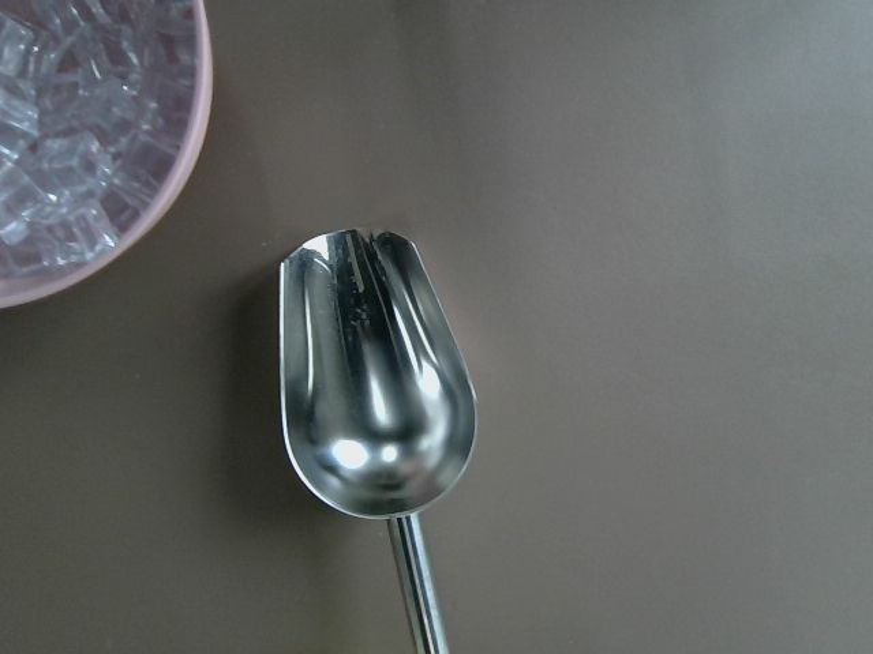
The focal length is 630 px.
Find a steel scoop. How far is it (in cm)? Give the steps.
Pixel: (377, 391)
Endpoints: (286, 444), (473, 438)
Size in the image = √((473 - 286)² + (444 - 438)²) = 187 px
True size ≈ 9.2 cm
Depth = focal length × true size / size in the image = 630 × 9.2 / 187 = 31.0 cm
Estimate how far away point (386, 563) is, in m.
0.363
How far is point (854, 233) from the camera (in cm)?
35.8
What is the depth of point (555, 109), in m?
0.336
